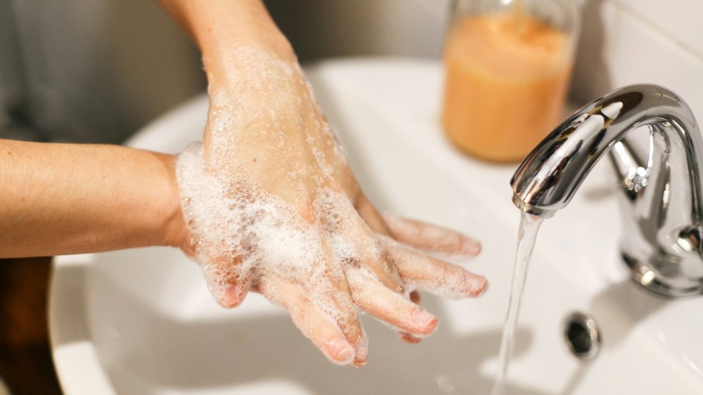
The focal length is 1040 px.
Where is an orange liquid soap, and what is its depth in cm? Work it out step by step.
Pixel: (503, 83)
Endpoints: (486, 159), (520, 13)
Apparent size = √((520 − 486)² + (159 − 13)²) = 150 px
Actual size ≈ 9.5 cm
Depth = focal length × actual size / apparent size = 1040 × 9.5 / 150 = 65.9 cm
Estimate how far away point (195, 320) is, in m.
0.658
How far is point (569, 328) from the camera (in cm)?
61.8
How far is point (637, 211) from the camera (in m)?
0.581
